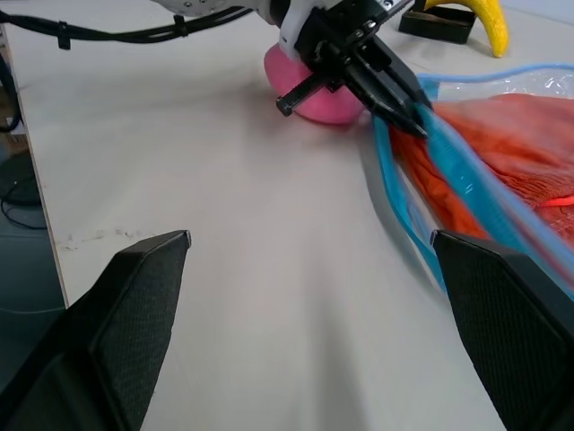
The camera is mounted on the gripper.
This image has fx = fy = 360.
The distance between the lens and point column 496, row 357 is 7 centimetres.
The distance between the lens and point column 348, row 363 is 16 centimetres.
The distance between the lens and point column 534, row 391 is 6 centimetres.
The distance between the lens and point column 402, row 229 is 21 centimetres.
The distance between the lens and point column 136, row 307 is 7 centimetres.
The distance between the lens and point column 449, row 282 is 9 centimetres.
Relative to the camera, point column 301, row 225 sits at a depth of 21 centimetres.
